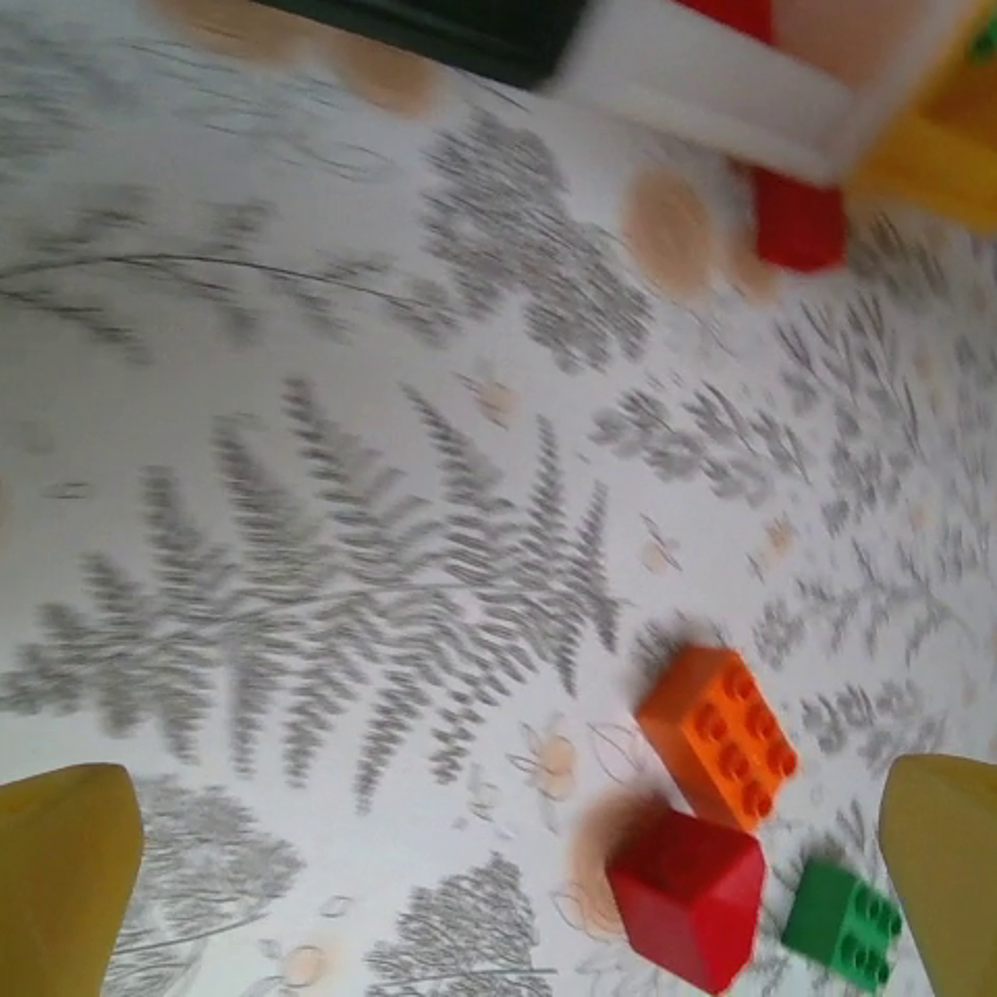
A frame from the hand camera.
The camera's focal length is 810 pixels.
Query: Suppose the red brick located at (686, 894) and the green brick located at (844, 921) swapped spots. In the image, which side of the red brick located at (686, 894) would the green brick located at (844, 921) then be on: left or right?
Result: left
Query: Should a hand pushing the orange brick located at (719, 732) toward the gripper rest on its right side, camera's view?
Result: yes
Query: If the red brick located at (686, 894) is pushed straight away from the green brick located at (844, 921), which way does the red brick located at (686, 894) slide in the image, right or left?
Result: left
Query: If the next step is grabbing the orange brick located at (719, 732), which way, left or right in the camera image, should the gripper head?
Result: right
